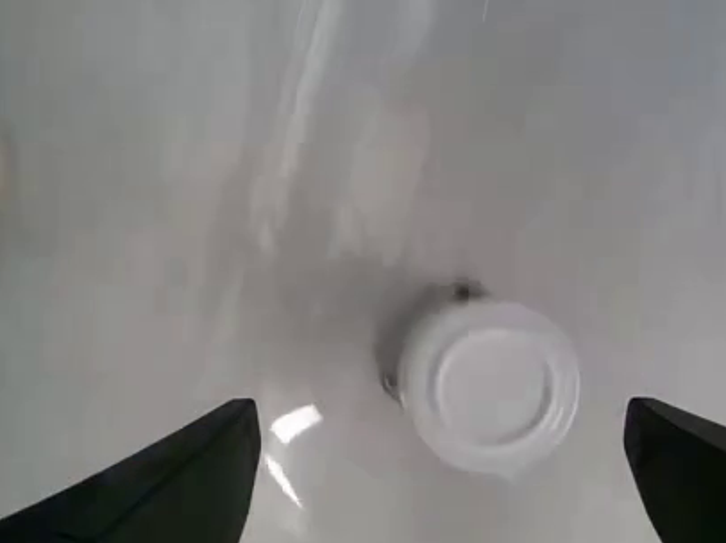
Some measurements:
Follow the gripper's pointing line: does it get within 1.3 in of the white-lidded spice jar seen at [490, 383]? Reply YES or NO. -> YES
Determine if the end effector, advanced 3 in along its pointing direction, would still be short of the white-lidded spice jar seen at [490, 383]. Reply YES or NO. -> NO
